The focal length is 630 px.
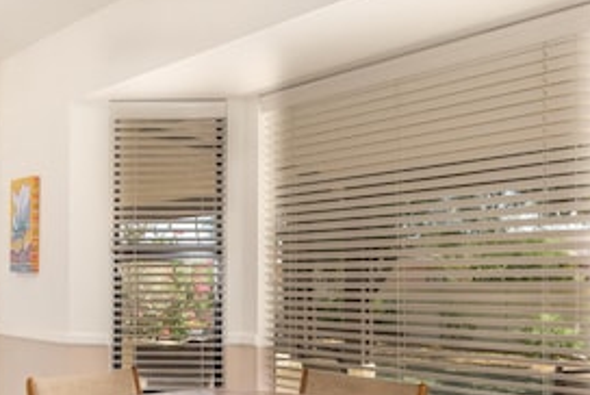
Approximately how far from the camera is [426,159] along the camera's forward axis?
2.69 meters

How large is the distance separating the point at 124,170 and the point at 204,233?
540mm

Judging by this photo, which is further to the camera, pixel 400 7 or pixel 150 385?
pixel 150 385

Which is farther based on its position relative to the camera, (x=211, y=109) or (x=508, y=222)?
(x=211, y=109)

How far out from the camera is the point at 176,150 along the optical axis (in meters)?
3.25

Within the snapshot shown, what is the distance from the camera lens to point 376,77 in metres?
2.85

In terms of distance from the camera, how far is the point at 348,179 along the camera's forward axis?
9.56 ft

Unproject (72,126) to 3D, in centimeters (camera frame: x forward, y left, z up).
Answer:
(319, 116, 37)

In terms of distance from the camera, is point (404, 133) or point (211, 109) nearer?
point (404, 133)

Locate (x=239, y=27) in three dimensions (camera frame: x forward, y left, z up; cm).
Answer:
(256, 24, 65)

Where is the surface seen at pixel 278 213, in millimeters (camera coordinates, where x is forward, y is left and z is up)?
(3146, 99, -90)

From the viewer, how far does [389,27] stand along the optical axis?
8.26 ft

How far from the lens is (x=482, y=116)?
258 cm

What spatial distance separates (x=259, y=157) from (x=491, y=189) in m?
1.15

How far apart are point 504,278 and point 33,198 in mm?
2345

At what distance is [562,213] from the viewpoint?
2358 mm

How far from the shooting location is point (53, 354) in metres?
3.11

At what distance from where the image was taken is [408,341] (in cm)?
264

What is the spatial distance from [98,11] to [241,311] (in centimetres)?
166

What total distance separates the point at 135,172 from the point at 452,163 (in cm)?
155

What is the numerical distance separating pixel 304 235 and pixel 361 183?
37 centimetres
